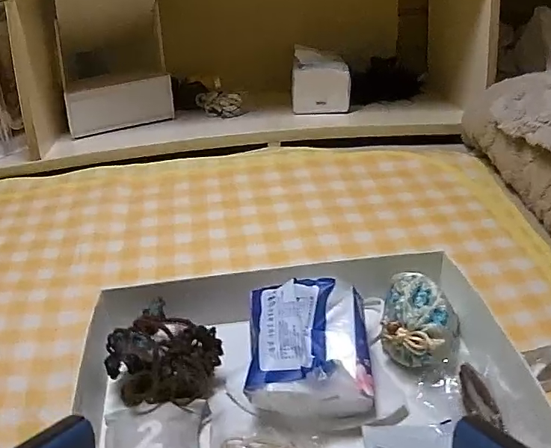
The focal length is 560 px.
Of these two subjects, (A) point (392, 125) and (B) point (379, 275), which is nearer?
(B) point (379, 275)

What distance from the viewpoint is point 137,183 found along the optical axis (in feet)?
2.400

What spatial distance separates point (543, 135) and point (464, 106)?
31.6 cm

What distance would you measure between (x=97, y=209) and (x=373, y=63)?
573mm

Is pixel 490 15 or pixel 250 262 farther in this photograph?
pixel 490 15

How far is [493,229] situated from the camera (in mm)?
618

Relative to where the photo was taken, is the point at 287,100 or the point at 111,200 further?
the point at 287,100

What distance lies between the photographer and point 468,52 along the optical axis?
0.854 meters

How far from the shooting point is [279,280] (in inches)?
19.41

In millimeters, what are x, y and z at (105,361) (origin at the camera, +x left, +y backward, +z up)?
(131, -405, -104)

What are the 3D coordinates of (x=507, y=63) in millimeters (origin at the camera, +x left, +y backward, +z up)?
(-440, -974, 315)

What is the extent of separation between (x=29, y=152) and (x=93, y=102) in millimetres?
129

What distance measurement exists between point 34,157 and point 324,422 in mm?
620

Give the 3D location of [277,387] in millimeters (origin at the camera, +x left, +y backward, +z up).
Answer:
(-1, -369, -111)

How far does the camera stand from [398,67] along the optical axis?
99.1cm

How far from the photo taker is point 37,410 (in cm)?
41.1

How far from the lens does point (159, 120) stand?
0.886 m

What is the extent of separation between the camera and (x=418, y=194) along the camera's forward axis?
68.5 centimetres

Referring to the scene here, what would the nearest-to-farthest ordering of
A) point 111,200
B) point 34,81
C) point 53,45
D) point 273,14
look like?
point 111,200 < point 34,81 < point 53,45 < point 273,14

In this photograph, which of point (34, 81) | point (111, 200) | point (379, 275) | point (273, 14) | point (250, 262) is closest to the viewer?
point (379, 275)

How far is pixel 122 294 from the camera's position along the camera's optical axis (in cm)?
47.5

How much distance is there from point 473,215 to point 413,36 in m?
0.518

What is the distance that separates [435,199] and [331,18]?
47.5 centimetres
